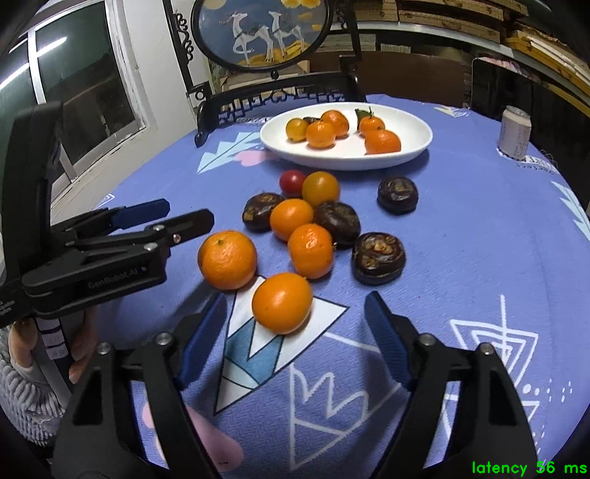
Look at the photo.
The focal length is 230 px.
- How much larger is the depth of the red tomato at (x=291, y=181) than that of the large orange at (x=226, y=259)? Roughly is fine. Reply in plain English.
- Measured from the camera, the red tomato at (x=291, y=181) sits behind the large orange at (x=226, y=259) by 77 mm.
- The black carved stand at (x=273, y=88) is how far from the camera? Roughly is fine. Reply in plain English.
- The black carved stand at (x=273, y=88) sits 432 mm from the camera.
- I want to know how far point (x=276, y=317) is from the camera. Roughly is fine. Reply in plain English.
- Looking through the camera, point (x=276, y=317) is about 124 mm away.
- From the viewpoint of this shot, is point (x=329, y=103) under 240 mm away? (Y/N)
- N.
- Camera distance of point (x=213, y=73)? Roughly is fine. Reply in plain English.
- From the lens, point (x=213, y=73) is about 1226 mm away.
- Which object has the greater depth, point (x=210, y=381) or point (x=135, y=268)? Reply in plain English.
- Seen from the camera, of point (x=210, y=381) and point (x=135, y=268) the further one is point (x=210, y=381).
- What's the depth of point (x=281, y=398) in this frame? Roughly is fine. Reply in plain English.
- Point (x=281, y=398) is at a depth of 106 mm.
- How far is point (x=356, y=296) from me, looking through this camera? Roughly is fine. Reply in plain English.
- Looking through the camera, point (x=356, y=296) is about 149 mm away.
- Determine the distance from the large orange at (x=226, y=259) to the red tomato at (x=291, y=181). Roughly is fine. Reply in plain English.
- The direct distance between the large orange at (x=226, y=259) and the red tomato at (x=291, y=181) works out to 113 mm.
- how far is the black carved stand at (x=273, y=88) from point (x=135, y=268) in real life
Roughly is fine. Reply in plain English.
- A straight line from point (x=135, y=268) to the black carved stand at (x=273, y=88) would be 486 mm long.
